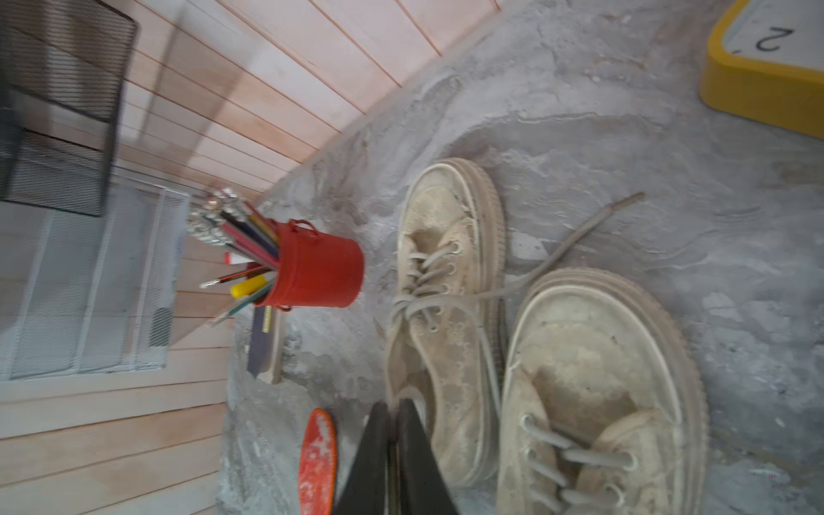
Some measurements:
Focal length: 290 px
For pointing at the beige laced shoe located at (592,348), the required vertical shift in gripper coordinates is down.
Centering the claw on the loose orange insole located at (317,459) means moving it 10.5 cm left and 31.2 cm down.
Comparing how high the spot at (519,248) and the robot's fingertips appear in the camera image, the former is higher.
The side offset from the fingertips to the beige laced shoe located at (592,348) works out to 11.2 cm right.
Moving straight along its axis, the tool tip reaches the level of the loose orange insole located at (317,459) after 16.6 cm.
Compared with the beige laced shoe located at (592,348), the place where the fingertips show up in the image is lower.
